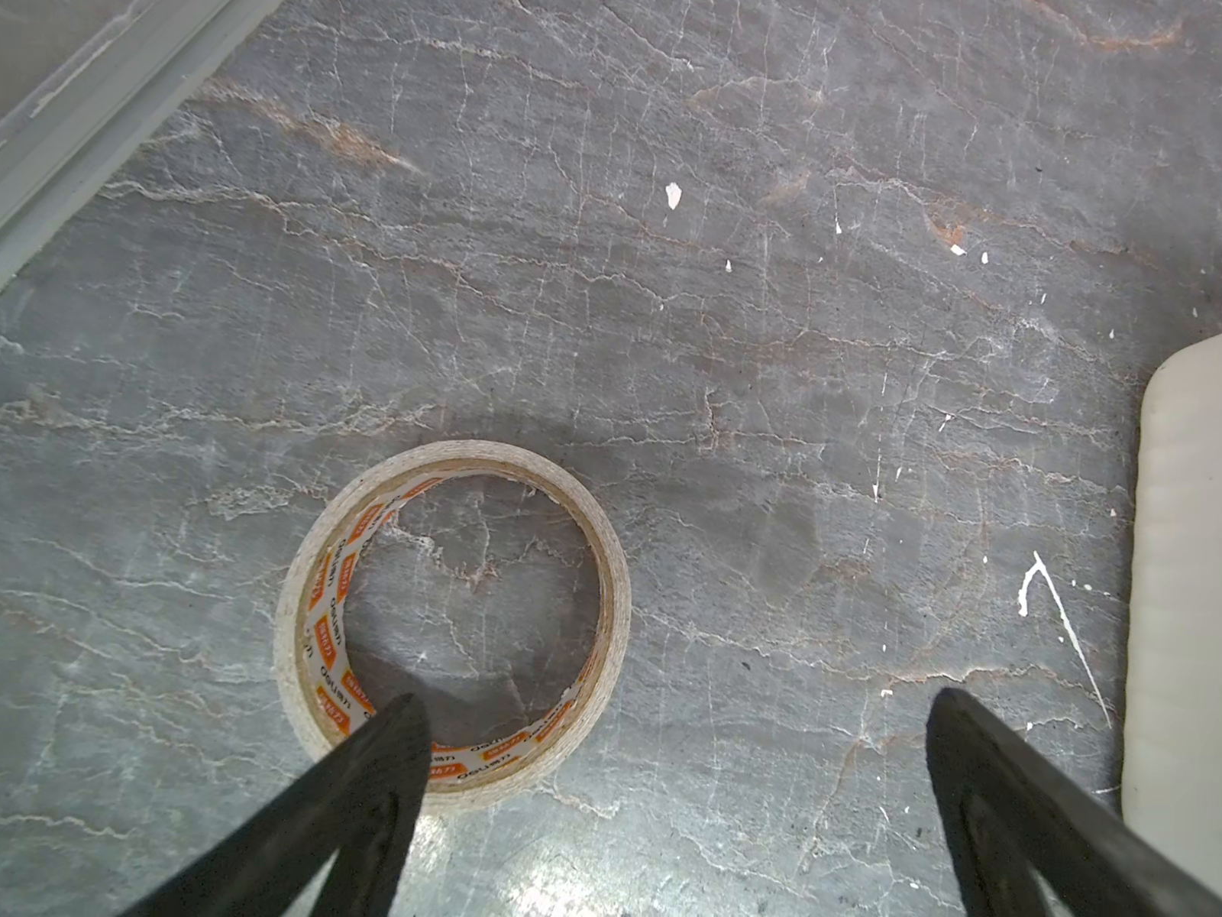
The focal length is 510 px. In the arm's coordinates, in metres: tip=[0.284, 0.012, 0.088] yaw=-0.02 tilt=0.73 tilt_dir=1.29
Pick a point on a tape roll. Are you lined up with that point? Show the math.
Tape roll: pixel (480, 775)
Where the gripper would land if lowered straight down: (625, 665)
Gap right in the picture ~ -0.042 m
Gap up in the picture ~ -0.021 m
Picture right, in the arm's axes = (cos(yaw), sin(yaw)) = (cos(-0.02), sin(-0.02)) = (1.000, -0.020)
Picture up, in the arm's axes = (-sin(yaw), cos(yaw)) = (0.020, 1.000)
Move = gap right * picture right + gap up * picture up = -0.042 * (1.000, -0.020) + (-0.021) * (0.020, 1.000) = (-0.042, -0.020) m
Goal = tip + move = (0.284, 0.012) + (-0.042, -0.020) = (0.242, -0.008) m
Distance to move = sqrt((-0.042)**2 + (-0.020)**2) = 0.047 m
Lined up (within 0.02 m)? 0.047 >= 0.02, so no
